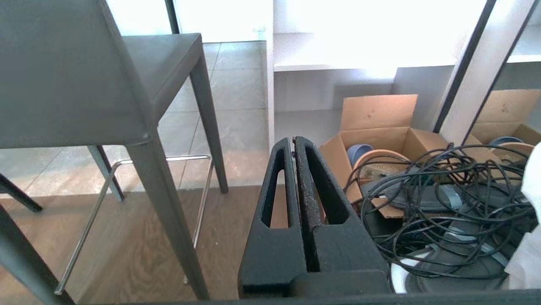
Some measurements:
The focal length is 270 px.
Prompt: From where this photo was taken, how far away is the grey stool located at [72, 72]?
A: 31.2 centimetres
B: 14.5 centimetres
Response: A: 31.2 centimetres

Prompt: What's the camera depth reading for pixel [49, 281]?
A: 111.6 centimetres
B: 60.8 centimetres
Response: B: 60.8 centimetres

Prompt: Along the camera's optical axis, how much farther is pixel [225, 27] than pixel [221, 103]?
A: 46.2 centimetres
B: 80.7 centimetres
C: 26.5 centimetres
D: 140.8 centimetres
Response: B: 80.7 centimetres

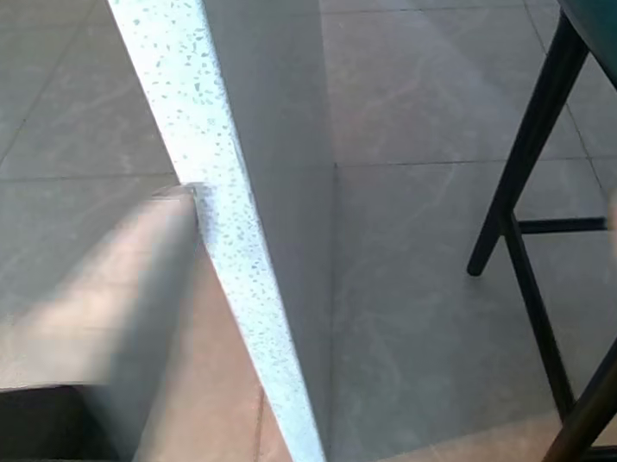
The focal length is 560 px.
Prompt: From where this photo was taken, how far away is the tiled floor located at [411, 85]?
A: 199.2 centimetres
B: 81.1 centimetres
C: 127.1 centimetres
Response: C: 127.1 centimetres

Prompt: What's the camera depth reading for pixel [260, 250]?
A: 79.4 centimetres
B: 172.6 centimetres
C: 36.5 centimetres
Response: C: 36.5 centimetres

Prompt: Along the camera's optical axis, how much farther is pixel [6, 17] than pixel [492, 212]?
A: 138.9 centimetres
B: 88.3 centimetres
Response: B: 88.3 centimetres

